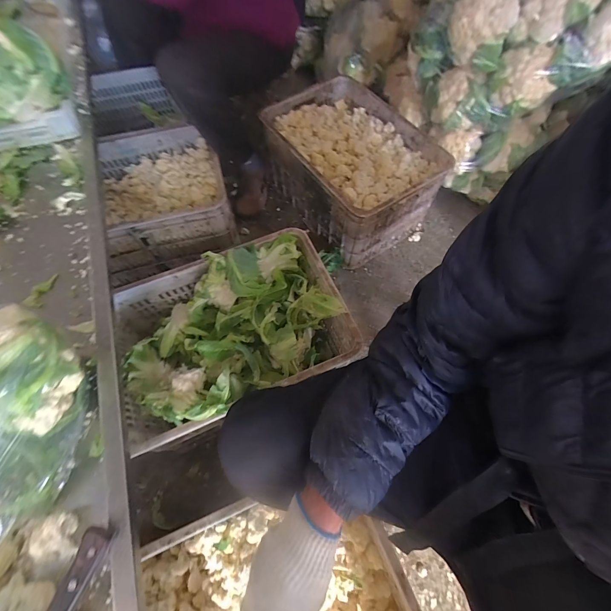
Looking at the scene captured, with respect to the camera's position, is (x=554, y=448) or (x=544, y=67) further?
(x=544, y=67)

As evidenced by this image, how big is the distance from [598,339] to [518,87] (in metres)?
0.888

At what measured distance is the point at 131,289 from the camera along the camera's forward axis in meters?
0.715

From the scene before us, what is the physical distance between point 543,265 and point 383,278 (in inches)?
32.02

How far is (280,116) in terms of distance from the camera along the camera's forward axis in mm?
1017

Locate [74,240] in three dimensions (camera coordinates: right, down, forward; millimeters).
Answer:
(-471, -133, 617)

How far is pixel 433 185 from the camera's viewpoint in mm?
903

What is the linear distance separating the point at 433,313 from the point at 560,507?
18.1 cm

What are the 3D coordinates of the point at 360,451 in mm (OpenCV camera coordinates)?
(57, 151, 313)

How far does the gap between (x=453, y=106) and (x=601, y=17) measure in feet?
1.045

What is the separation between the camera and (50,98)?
68.6cm

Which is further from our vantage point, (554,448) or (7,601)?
(7,601)

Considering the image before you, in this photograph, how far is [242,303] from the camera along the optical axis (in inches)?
28.01

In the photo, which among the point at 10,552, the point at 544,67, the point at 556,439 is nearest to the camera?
the point at 556,439

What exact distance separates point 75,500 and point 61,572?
0.271 ft

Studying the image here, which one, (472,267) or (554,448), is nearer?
(554,448)

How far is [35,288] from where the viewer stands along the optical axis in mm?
564

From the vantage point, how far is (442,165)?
87.9cm

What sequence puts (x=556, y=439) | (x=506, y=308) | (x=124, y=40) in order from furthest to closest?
1. (x=124, y=40)
2. (x=506, y=308)
3. (x=556, y=439)

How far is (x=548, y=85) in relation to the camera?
0.751 metres

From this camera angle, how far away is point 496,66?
76.5cm

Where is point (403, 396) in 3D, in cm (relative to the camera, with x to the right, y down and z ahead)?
(11.1, 10.3, 34.2)

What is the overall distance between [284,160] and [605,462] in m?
1.013
